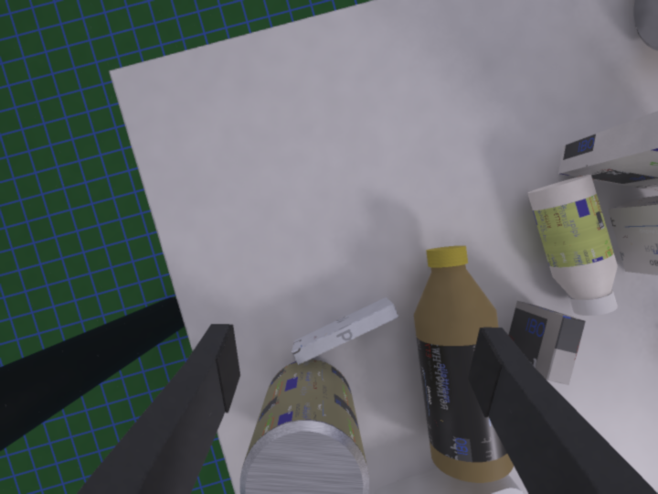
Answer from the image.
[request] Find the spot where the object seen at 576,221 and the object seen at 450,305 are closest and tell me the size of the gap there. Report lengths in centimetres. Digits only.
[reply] 6.2
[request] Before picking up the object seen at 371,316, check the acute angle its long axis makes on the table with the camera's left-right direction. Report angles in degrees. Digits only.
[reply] 25
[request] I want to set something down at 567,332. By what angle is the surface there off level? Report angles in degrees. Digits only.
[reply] 0
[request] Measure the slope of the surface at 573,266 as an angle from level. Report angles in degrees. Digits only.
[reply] 49
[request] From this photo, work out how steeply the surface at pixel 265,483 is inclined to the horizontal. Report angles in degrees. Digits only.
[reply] 0
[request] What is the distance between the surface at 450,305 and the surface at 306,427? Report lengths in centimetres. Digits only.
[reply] 12.9
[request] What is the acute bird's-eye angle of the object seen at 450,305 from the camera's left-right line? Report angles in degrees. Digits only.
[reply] 82
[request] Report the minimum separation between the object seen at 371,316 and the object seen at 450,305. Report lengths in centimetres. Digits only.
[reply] 1.2
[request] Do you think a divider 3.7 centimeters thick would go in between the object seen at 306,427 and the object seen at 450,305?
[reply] yes
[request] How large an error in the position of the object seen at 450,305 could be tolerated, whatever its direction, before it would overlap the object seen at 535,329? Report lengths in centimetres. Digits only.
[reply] 1.9
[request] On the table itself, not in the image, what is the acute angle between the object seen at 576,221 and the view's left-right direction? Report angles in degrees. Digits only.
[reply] 72
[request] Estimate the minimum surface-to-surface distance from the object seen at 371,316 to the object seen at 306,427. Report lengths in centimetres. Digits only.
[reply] 0.5
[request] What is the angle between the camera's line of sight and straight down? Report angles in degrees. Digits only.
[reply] 2
